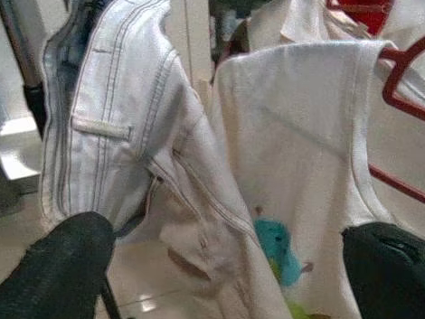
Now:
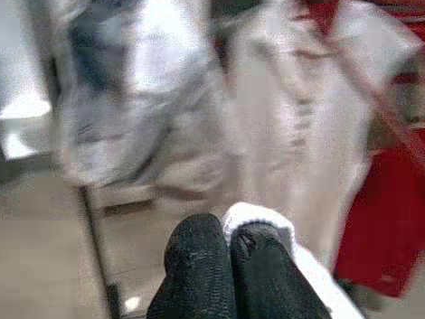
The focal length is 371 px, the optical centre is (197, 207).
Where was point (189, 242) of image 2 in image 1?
on the gripper
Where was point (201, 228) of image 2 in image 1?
on the gripper
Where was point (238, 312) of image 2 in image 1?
on the gripper
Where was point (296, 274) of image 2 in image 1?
on the gripper
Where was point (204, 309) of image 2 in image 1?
on the gripper
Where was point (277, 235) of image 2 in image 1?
on the gripper
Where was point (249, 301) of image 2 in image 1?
on the gripper
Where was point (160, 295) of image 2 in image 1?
on the gripper
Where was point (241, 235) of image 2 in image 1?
on the gripper
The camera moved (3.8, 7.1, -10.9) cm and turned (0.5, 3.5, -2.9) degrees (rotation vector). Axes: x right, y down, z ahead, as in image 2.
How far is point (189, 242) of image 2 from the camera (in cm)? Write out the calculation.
Same point in image 1: it moves with the camera, so can't triangulate
Depth by eye: about 7.6 cm
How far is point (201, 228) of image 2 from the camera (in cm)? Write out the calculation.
Same point in image 1: it moves with the camera, so can't triangulate
Depth by eye: about 8.2 cm
